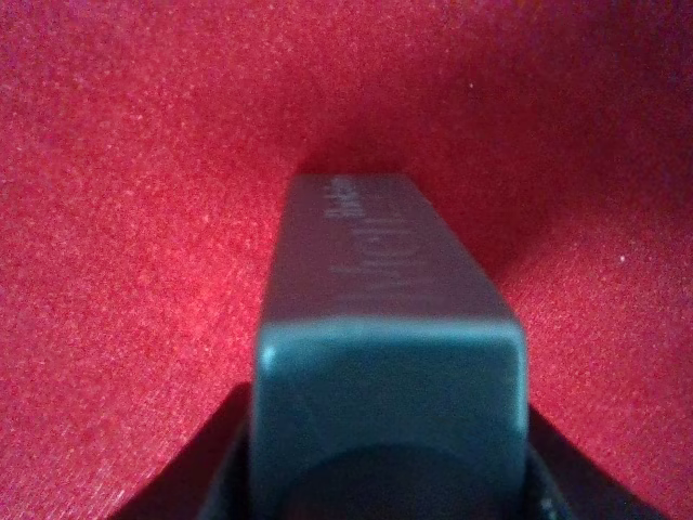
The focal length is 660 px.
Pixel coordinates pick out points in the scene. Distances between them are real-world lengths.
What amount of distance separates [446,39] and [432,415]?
0.113 metres

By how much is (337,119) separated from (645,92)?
0.082 meters

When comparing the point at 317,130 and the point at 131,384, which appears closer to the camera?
the point at 317,130

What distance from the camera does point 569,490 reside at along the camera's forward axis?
3.09 inches

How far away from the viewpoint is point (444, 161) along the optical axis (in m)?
0.177

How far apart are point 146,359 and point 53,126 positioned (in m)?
0.068

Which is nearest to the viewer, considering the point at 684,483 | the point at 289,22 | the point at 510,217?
the point at 289,22

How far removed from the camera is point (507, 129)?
0.576 feet

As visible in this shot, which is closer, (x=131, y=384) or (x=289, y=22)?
(x=289, y=22)

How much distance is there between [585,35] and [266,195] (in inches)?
3.60

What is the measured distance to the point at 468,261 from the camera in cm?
10.6

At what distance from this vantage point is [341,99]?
0.170 meters

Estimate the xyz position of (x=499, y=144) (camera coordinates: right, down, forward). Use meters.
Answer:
(0.041, -0.030, 0.177)

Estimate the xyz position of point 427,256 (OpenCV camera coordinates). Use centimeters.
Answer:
(1.3, 0.0, 10.9)

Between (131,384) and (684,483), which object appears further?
(684,483)

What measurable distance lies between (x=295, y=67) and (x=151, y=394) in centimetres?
10.2

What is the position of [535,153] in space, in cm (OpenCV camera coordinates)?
(5.1, -2.8, 17.8)

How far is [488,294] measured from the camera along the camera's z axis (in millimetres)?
93

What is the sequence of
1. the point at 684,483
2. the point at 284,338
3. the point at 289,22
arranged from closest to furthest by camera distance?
the point at 284,338 → the point at 289,22 → the point at 684,483

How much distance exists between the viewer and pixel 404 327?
0.083 metres

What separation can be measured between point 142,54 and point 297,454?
0.383ft

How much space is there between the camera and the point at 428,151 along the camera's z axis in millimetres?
176

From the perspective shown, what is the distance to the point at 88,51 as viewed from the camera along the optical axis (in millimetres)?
161
